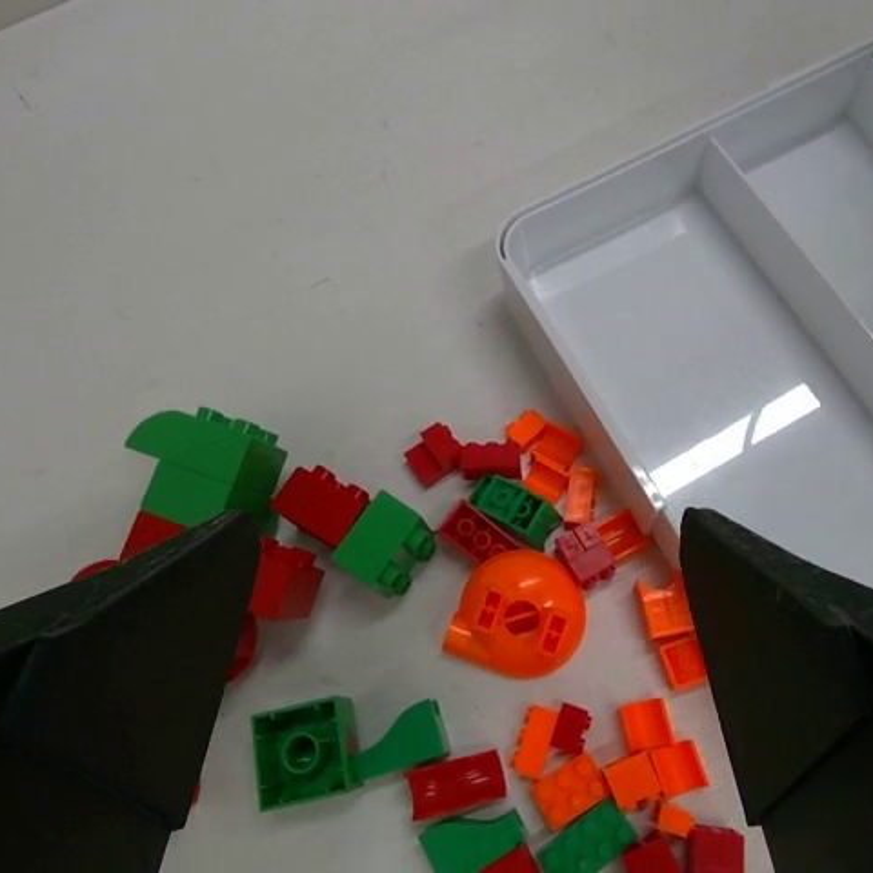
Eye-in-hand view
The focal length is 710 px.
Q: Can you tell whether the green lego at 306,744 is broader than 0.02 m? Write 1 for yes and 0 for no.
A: 1
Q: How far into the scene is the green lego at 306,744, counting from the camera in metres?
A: Maybe 0.250 m.
